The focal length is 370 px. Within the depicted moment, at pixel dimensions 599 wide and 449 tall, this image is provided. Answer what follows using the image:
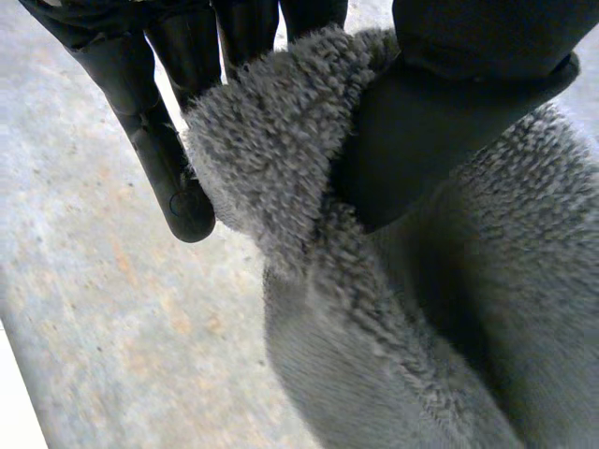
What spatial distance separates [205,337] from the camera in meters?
0.686

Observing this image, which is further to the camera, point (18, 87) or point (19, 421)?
point (18, 87)

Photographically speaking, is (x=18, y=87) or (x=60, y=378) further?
(x=18, y=87)

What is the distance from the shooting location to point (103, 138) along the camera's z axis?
77.6 cm

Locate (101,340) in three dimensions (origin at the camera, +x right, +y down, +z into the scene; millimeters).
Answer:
(-361, 204, 661)

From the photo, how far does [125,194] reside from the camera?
74.8 centimetres

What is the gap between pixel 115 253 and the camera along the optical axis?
0.710 metres

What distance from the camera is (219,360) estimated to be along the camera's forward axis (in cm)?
67.6

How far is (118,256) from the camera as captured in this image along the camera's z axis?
2.324ft

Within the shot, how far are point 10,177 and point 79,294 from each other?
0.284 metres

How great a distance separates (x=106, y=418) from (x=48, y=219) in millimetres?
390

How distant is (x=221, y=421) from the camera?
2.120 feet

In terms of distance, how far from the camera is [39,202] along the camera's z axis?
72.0cm

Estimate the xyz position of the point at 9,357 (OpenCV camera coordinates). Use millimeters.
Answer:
(-502, 225, 629)

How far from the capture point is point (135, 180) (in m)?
0.759

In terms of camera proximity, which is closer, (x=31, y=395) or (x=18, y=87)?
(x=31, y=395)

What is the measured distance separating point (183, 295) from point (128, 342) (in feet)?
0.415

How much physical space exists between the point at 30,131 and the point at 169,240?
38.1 cm

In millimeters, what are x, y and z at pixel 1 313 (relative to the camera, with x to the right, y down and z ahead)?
(-536, 155, 653)

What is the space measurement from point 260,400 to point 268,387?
1.01 inches

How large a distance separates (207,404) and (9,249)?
1.550ft
